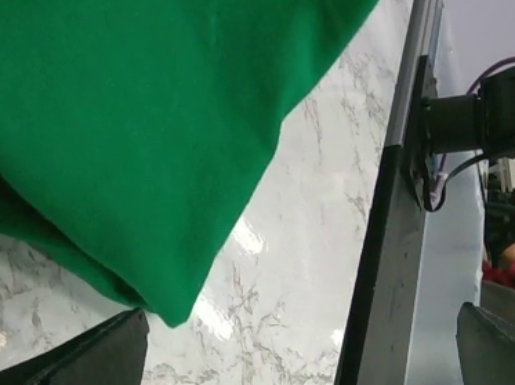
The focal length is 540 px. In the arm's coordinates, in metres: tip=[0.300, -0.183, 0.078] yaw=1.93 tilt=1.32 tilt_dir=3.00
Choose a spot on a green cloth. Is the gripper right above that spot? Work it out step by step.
Green cloth: at (80, 87)
Where the gripper would land: (100, 323)
Offset right in the image ~ -0.043 m
Offset up in the image ~ 0.059 m
Image right, in the arm's axes = (cos(yaw), sin(yaw)) = (cos(1.93), sin(1.93)) = (-0.352, 0.936)
Image up, in the arm's axes = (-sin(yaw), cos(yaw)) = (-0.936, -0.352)
Move = offset right * image right + offset up * image up = -0.043 * (-0.352, 0.936) + 0.059 * (-0.936, -0.352) = (-0.040, -0.061) m
Target = tip + move = (0.300, -0.183) + (-0.040, -0.061) = (0.260, -0.244) m
Distance to move = sqrt((-0.040)**2 + (-0.061)**2) = 0.073 m
Lined up (within 0.02 m)? 0.073 >= 0.02, so no
